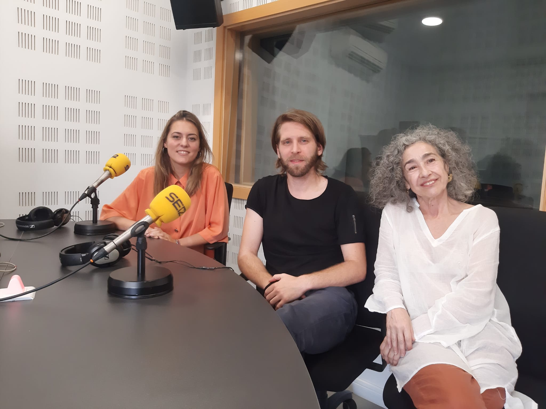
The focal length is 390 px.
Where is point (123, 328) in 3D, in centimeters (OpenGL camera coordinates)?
(-30, -25, -77)

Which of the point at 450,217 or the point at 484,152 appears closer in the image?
the point at 450,217

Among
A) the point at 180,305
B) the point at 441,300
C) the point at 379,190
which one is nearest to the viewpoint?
the point at 180,305

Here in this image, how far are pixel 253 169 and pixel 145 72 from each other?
1.24 m

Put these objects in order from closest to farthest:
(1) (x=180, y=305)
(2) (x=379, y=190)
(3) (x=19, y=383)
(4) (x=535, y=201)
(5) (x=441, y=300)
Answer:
(3) (x=19, y=383) → (1) (x=180, y=305) → (5) (x=441, y=300) → (2) (x=379, y=190) → (4) (x=535, y=201)

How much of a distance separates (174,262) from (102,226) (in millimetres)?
623

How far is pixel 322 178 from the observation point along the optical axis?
1.98 meters

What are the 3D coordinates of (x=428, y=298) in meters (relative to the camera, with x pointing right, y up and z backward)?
(0.58, -0.35, -1.46)

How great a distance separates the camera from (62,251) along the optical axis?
1258 mm

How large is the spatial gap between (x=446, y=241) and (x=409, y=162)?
357 millimetres

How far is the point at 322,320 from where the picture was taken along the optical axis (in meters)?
1.43

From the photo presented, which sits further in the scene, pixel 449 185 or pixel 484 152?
pixel 484 152

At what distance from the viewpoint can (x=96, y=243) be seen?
4.63ft

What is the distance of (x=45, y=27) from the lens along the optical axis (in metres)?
2.76

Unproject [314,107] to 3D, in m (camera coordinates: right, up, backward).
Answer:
(0.32, 0.75, -3.01)

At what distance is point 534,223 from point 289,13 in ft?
7.47

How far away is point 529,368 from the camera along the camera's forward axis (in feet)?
4.56

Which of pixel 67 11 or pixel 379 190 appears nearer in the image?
pixel 379 190

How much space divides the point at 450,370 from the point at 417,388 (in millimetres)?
117

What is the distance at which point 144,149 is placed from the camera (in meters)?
3.38

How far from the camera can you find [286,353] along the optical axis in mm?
699

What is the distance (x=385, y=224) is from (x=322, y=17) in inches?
79.0

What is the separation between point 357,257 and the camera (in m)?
1.72
